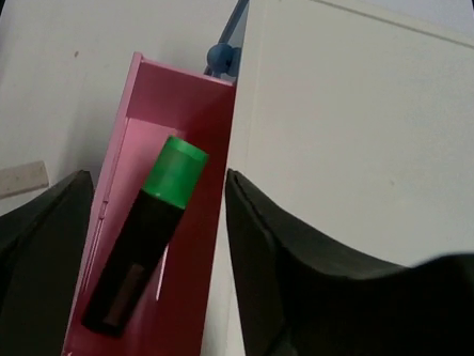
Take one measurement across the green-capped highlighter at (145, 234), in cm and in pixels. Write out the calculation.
Actual span: about 10.5 cm
Edge pixels: (97, 332), (190, 144)
Span in pixels = sqrt((190 - 97)^2 + (332 - 144)^2) = 210 px
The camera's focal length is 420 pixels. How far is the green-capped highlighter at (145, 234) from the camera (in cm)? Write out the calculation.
Depth = focal length * actual span / span in pixels = 420 * 10.5 / 210 = 21.0 cm
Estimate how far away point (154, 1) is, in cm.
42.6
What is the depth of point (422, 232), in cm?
20.5
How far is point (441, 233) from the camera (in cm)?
20.7
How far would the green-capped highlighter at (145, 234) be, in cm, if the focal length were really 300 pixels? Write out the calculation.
Depth = focal length * actual span / span in pixels = 300 * 10.5 / 210 = 15.0 cm
